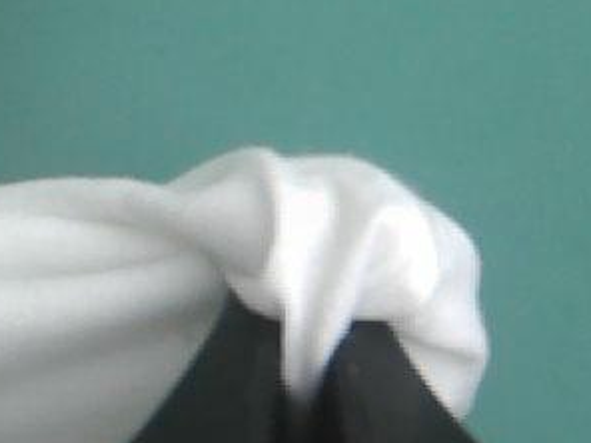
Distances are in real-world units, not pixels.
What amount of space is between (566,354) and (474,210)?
0.152 feet

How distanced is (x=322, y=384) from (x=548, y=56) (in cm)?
21.2

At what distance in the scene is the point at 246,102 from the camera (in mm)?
272

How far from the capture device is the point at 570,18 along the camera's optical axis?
11.42 inches

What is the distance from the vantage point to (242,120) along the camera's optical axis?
0.890 ft

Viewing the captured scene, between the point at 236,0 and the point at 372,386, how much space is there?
0.20 m

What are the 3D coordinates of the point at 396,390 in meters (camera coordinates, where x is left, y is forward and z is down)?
(-0.009, 0.095, 0.015)

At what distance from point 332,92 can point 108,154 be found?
0.211 feet

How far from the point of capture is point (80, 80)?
0.869 feet

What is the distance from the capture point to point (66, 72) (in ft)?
0.87

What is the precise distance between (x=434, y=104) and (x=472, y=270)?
48 mm

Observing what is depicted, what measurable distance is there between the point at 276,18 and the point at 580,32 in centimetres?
9.1

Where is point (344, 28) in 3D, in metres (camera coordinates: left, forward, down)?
(-0.014, 0.278, -0.055)

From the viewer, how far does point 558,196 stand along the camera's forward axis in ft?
0.94

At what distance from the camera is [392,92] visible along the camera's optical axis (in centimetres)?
27.9

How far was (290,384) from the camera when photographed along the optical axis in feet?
0.34

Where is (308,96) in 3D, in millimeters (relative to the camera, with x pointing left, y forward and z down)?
(-4, 275, -35)

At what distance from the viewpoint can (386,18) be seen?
281mm
